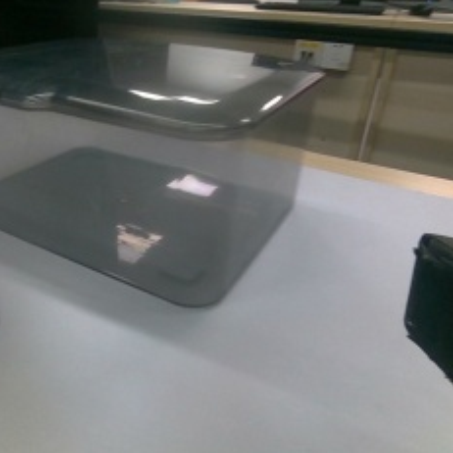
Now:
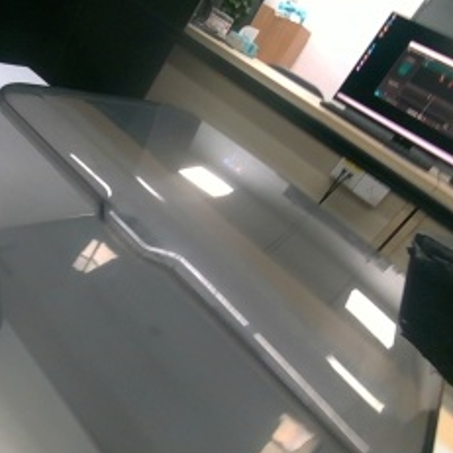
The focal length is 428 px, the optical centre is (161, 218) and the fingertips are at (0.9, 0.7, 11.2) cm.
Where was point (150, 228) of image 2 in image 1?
[30, 86]
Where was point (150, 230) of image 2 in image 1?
[29, 88]
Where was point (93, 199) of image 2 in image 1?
out of view
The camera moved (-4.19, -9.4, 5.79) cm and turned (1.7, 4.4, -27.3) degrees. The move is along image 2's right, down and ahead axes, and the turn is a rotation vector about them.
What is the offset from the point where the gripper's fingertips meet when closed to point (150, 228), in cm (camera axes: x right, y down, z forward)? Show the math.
Same point in image 1: (30, 86)
Lens distortion: small
With the camera's turn undone = (30, 86) rotated by (-1.7, -4.4, 27.3) degrees = (70, 43)
Disparity in y = 43 - 228 = -185 px
Pixels from centre = 43 - 218 = -175 px
Depth = (focal length * move down - pixels from centre * move ahead) / disparity = (428 * (-9.4) - (-175) * 5.79) / (-185) = (-4023.2 - (-1013.25)) / (-185) = -3009.95 / (-185) = 16.3 cm
Right of the camera = (x - centre x) * depth / focal length = (150 - 161) * 16.3 / 428 = -0.4 cm
Down from the camera = (y - centre y) * depth / focal length = (228 - 218) * 16.3 / 428 = 0.4 cm
Offset = (right, down, depth) - fingertips = (-0.4, 0.4, 16.3) - (0.9, 0.7, 11.2) = (-1.3, -0.3, 5.1) cm
Is that point where the fingertips would close? no
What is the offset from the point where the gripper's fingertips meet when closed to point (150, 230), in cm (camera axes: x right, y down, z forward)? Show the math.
Same point in image 1: (29, 88)
Lens distortion: small
With the camera's turn undone = (29, 88) rotated by (-1.7, -4.4, 27.3) degrees = (68, 45)
Disparity in y = 45 - 230 = -185 px
Pixels from centre = 45 - 218 = -173 px
Depth = (focal length * move down - pixels from centre * move ahead) / disparity = (428 * (-9.4) - (-173) * 5.79) / (-185) = (-4023.2 - (-1001.67)) / (-185) = -3021.53 / (-185) = 16.3 cm
Right of the camera = (x - centre x) * depth / focal length = (150 - 161) * 16.3 / 428 = -0.4 cm
Down from the camera = (y - centre y) * depth / focal length = (230 - 218) * 16.3 / 428 = 0.5 cm
Offset = (right, down, depth) - fingertips = (-0.4, 0.5, 16.3) - (0.9, 0.7, 11.2) = (-1.3, -0.2, 5.1) cm
Is that point where the fingertips would close? no
